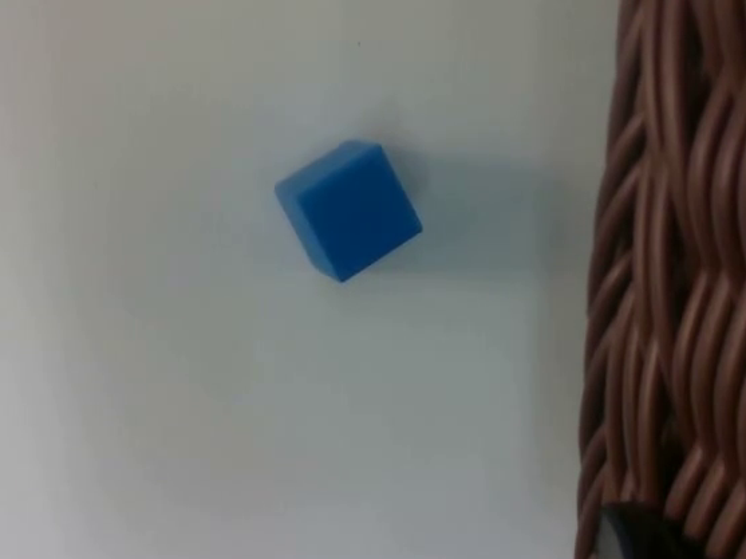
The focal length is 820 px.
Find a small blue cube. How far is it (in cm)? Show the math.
Location: (347, 205)
Edge pixels: (319, 160), (380, 258)
Size in the image = √((380 − 319)² + (258 − 160)²) = 115 px
Actual size ≈ 3.5 cm
Distance from the camera = focal length × actual size / size in the image = 820 × 3.5 / 115 = 25.0 cm
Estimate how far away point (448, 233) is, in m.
0.277
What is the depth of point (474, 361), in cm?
29.1
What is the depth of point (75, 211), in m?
0.239
